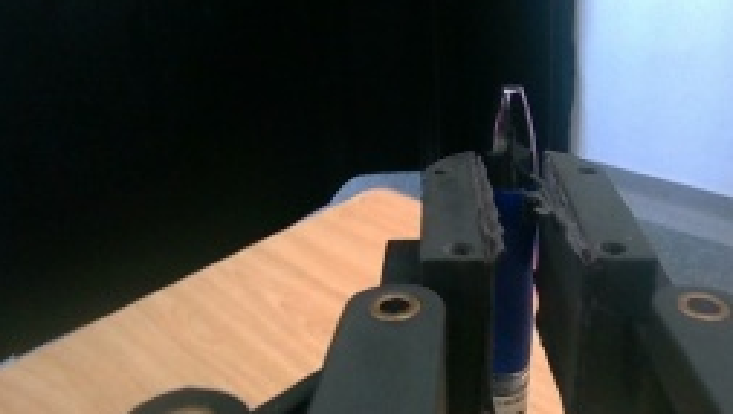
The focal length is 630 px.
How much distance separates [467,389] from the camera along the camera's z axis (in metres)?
0.081

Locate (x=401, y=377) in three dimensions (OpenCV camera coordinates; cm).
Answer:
(0.3, 1.6, 6.0)

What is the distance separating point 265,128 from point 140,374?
966 mm

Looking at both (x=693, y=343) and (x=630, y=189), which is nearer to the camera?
(x=693, y=343)

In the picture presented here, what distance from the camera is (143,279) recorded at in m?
1.334

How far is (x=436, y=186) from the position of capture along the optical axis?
0.305ft

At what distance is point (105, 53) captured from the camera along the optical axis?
116.4cm

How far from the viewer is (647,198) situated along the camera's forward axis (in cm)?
182.1

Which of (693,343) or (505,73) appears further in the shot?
(505,73)

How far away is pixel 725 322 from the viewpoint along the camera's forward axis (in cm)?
6.3

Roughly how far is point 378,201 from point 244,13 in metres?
0.767

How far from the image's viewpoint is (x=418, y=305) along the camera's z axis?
2.76 inches

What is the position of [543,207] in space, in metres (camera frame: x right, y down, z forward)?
(0.026, 0.000, 0.090)

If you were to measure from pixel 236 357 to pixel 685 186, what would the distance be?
1598mm

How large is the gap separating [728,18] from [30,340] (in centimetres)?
168.2

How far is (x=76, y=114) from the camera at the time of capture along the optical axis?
45.85 inches

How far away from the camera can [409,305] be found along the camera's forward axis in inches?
2.78

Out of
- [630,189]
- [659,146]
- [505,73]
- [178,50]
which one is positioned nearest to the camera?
[178,50]

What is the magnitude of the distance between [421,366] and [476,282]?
1.8cm

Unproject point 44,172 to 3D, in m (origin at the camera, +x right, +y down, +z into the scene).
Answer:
(-0.542, -0.062, 1.160)

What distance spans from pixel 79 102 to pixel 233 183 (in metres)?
0.347

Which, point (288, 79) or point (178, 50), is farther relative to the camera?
point (288, 79)

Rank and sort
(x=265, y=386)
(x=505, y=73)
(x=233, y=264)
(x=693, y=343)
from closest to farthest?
(x=693, y=343)
(x=265, y=386)
(x=233, y=264)
(x=505, y=73)
